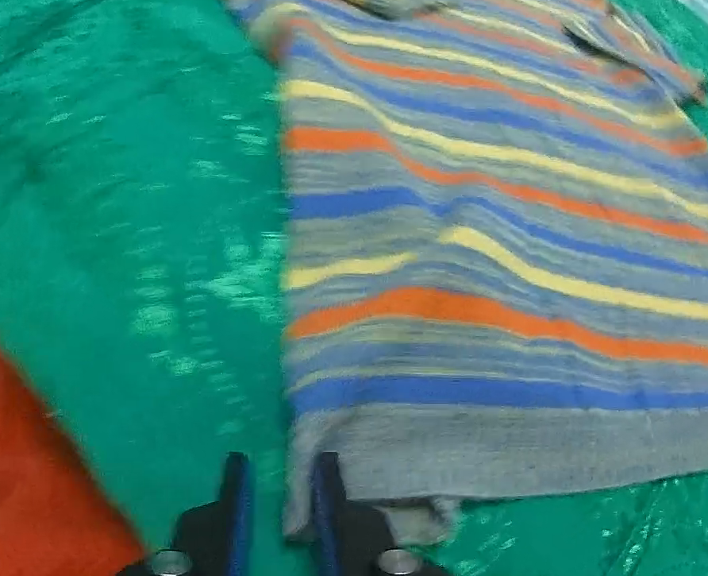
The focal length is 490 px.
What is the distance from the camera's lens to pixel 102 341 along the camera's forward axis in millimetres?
134

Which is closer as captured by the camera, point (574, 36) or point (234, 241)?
point (234, 241)

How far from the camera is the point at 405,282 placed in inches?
6.04

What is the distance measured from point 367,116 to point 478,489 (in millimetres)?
144

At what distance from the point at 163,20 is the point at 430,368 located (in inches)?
8.55

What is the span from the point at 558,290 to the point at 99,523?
20.6 cm

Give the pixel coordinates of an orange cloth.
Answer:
(62,497)

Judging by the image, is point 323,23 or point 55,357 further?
point 323,23

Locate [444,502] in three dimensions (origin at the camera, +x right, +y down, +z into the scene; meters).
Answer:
(0.026, 0.057, 0.124)

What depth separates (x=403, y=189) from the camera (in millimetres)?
174

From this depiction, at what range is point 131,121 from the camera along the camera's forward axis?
17.4cm

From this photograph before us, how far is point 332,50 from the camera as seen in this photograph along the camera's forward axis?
0.728 feet

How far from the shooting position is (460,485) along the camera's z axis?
128 mm

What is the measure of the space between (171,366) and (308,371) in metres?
0.040

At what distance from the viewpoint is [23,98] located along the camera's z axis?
172 millimetres

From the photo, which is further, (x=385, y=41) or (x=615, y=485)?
(x=385, y=41)

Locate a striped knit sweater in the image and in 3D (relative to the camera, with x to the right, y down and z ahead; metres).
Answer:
[506,229], at (0.060, -0.024, 0.187)

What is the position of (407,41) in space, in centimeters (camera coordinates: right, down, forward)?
(3.4, -13.9, 25.3)

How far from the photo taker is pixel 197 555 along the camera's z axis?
7.5cm

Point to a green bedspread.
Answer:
(94,149)
